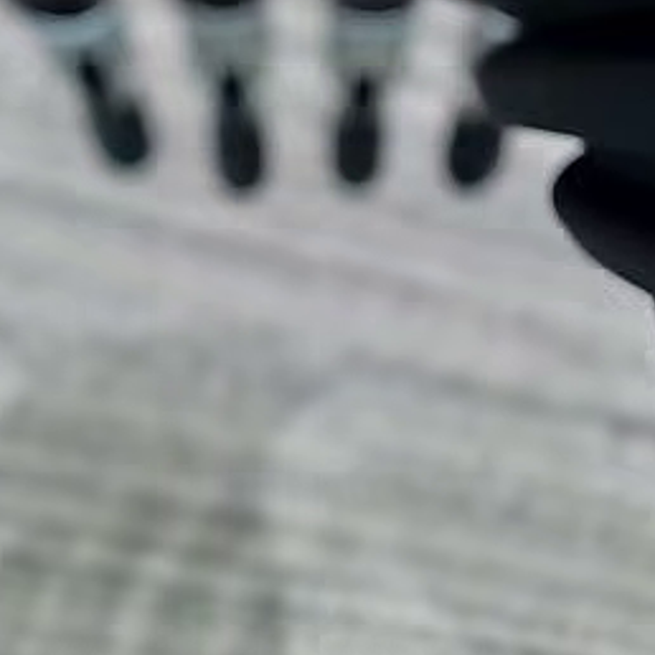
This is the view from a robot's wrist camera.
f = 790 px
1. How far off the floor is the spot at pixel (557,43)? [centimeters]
17.4
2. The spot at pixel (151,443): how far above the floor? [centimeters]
0.0
